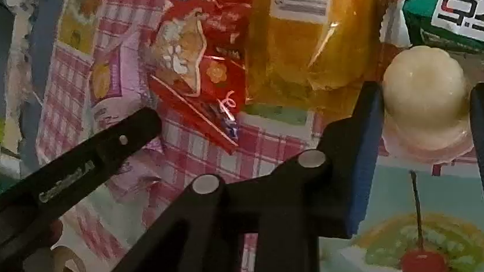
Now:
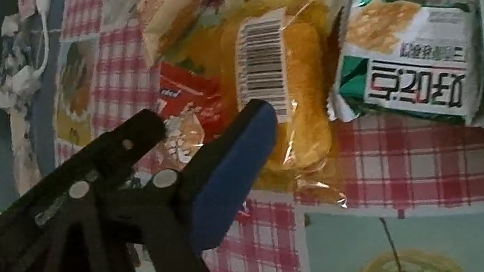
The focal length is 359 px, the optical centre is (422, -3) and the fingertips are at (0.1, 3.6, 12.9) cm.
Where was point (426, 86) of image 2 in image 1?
out of view
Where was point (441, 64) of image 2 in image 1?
out of view
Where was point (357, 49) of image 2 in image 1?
out of view
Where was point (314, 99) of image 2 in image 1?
[362, 7]
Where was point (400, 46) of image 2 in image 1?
out of view
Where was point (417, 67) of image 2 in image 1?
out of view
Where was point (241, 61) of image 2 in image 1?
out of view
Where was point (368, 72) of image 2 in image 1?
out of view
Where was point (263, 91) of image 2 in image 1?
out of view
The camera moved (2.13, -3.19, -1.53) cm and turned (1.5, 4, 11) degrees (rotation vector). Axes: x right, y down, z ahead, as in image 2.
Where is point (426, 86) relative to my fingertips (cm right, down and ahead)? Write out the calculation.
Same point in image 1: out of view, so can't triangulate
Depth by eye ≈ 14.9 cm
Right of the camera = (x − centre x) × depth / focal length = (426 − 422) × 14.9 / 359 = 0.2 cm
Down from the camera = (y − centre y) × depth / focal length = (86 − (-3)) × 14.9 / 359 = 3.7 cm
From the fingertips = (right, down, depth) − fingertips = (0.2, 3.7, 14.9) − (0.1, 3.6, 12.9) = (0.1, 0.1, 2.0) cm
Between the fingers? no
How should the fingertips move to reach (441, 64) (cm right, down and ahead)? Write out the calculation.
Same point in image 1: out of view, so can't triangulate
Depth by eye ≈ 15.1 cm
Right of the camera = (x − centre x) × depth / focal length = (441 − 422) × 15.1 / 359 = 0.8 cm
Down from the camera = (y − centre y) × depth / focal length = (64 − (-3)) × 15.1 / 359 = 2.8 cm
From the fingertips = (right, down, depth) − fingertips = (0.8, 2.8, 15.1) − (0.1, 3.6, 12.9) = (0.7, -0.8, 2.2) cm
Between the fingers? no
